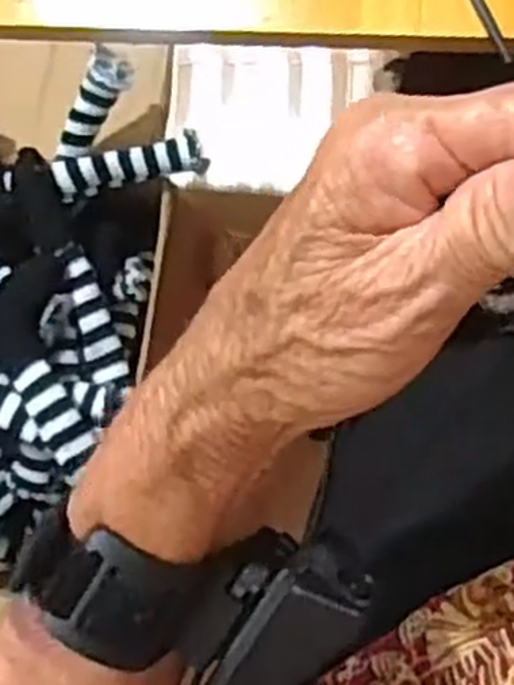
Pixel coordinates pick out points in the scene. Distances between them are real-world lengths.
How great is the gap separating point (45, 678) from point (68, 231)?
0.379 metres

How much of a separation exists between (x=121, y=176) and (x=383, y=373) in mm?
422

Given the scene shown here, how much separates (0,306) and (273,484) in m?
0.209

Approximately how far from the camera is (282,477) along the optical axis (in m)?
0.495

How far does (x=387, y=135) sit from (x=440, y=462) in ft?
0.672

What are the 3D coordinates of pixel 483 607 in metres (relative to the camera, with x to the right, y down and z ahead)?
(0.081, 0.095, 0.339)

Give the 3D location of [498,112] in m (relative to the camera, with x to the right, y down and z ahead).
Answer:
(0.052, -0.050, 0.200)

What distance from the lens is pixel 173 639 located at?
0.938 feet

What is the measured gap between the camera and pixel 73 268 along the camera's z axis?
0.603 meters

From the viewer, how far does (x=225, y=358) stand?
23.3cm

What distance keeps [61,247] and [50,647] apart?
14.55 inches

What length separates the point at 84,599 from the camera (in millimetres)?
266

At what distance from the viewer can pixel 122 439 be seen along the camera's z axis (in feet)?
0.853

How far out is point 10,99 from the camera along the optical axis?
0.675m

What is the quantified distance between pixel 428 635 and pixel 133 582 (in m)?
0.128

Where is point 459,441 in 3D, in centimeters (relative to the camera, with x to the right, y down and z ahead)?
(8.2, 4.0, 38.1)

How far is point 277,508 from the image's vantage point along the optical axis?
49.3 centimetres

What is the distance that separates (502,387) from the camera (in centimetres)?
37.8
